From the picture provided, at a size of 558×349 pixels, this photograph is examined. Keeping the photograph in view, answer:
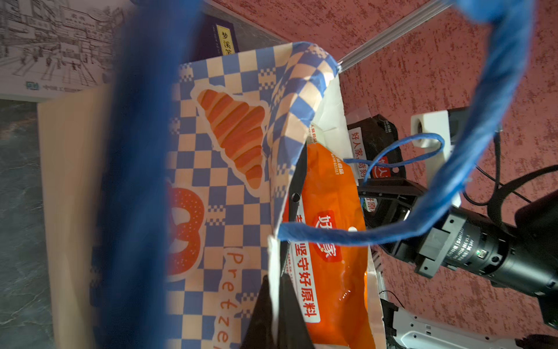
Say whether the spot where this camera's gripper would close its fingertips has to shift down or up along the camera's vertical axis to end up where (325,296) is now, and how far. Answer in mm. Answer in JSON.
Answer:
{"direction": "down", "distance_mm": 65}

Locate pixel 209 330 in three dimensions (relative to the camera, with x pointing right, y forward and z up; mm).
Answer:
(-47, 136, -102)

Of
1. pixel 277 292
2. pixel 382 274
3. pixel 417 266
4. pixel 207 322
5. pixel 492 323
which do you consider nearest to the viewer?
pixel 277 292

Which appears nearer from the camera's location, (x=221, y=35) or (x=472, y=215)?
(x=472, y=215)

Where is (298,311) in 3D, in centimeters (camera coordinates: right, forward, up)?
(0.8, 7.0, -4.7)

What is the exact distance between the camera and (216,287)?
0.461ft

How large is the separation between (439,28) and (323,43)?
1.140 feet

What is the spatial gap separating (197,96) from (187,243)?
11.5cm

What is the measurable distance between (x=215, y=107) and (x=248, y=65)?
0.04 meters

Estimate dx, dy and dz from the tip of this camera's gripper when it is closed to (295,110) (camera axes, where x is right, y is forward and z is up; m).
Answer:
(0.009, 0.000, 0.079)

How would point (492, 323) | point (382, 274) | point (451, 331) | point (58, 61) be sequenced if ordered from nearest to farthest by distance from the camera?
point (58, 61) < point (451, 331) < point (492, 323) < point (382, 274)

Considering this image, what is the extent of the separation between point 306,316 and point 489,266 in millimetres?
182

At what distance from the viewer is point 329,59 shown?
0.361 ft

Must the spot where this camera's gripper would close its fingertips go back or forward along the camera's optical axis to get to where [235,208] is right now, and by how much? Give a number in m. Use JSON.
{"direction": "forward", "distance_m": 0.053}

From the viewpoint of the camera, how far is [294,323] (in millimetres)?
65

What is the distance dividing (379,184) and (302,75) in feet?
0.58

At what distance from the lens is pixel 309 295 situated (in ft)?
0.65

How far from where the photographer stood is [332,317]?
191mm

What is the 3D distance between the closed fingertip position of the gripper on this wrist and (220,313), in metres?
0.07

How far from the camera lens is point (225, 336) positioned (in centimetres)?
13.1

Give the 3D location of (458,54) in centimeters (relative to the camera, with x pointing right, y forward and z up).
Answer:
(53.4, 57.5, 32.8)

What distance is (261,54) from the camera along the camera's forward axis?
0.462ft

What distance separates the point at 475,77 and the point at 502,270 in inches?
24.28

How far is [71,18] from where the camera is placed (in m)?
0.25

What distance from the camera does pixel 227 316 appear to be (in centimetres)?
13.3

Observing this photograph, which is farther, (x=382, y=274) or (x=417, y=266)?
(x=382, y=274)

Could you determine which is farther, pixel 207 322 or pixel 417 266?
pixel 417 266
